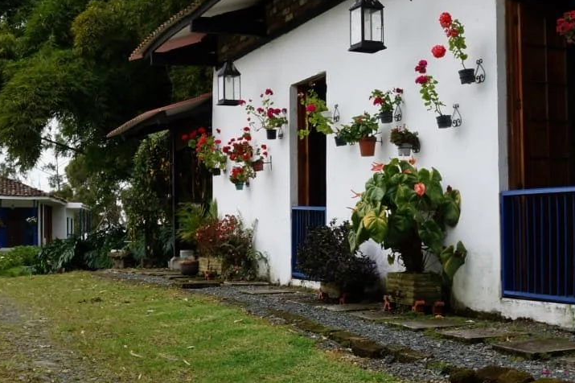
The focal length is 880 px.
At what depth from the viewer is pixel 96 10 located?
54.8 feet

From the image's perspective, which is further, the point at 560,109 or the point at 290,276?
the point at 290,276

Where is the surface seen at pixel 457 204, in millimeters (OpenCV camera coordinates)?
(1403, 109, 7179)

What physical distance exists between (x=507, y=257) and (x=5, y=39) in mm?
15006

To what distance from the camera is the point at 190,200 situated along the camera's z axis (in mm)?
15307

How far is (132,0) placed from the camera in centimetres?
1756

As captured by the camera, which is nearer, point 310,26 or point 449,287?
point 449,287

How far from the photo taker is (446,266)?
23.5ft

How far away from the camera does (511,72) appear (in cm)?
677

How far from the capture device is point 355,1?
832 centimetres

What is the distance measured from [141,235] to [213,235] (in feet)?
12.2

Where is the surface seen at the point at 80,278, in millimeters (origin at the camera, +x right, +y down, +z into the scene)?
(-2991, 1268, 13204)

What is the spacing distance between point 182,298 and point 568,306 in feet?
14.6

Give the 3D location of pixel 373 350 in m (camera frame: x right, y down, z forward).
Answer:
(0.54, 0.99, 5.51)

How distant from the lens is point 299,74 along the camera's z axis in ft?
33.9

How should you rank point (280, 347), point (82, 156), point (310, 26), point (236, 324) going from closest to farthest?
point (280, 347) < point (236, 324) < point (310, 26) < point (82, 156)

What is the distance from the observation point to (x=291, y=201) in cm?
1064

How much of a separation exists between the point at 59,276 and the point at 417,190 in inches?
346

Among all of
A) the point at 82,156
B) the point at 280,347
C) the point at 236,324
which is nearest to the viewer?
the point at 280,347

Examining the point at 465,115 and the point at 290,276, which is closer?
the point at 465,115

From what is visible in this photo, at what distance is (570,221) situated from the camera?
20.9 feet

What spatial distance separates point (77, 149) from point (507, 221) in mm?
13497

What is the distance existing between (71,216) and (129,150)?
99.8ft
